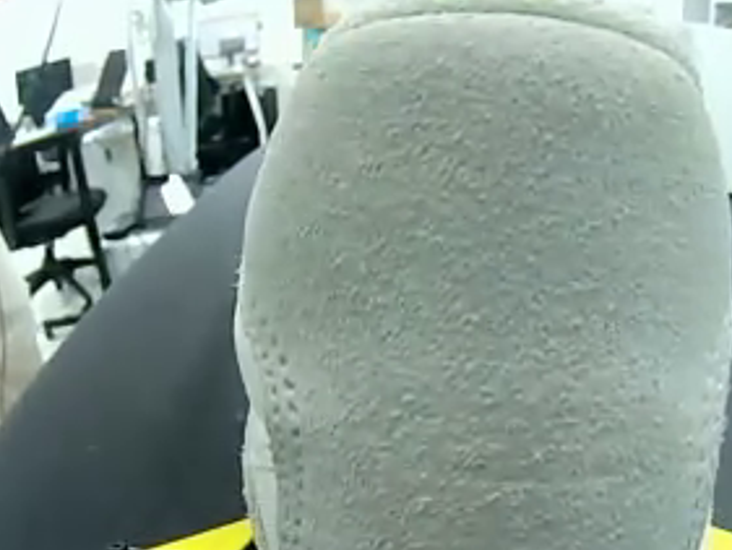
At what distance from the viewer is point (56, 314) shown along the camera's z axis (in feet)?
6.626

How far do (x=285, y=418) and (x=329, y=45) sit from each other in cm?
4.5

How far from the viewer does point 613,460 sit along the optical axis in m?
0.054

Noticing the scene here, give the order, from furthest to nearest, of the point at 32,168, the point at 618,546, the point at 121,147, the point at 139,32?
the point at 121,147
the point at 32,168
the point at 139,32
the point at 618,546

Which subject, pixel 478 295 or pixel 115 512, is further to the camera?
pixel 115 512

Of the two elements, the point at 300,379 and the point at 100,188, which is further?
the point at 100,188

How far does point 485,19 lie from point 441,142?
0.055 ft

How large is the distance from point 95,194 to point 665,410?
241.9 cm

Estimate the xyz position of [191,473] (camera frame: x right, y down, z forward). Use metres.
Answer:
(-0.058, 0.061, 0.163)

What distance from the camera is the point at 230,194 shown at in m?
0.478

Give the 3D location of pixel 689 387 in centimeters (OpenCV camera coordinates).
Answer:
(3.7, 1.3, 5.5)

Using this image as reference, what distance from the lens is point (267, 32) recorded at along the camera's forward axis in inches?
161.59

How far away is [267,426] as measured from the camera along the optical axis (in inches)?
2.54

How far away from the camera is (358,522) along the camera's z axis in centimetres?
5.9

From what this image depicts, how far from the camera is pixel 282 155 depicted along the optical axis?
6.5 centimetres

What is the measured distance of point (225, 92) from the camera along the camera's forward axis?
424.7cm

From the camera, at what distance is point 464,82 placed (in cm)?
5.7

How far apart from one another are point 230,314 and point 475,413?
0.725 ft

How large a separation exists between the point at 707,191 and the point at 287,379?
0.054 m

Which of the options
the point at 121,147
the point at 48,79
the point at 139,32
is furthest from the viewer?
the point at 48,79

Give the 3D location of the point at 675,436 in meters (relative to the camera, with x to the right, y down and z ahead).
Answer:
(0.035, 0.018, 0.054)

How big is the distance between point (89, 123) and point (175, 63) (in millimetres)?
477

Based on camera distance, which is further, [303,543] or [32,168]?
[32,168]
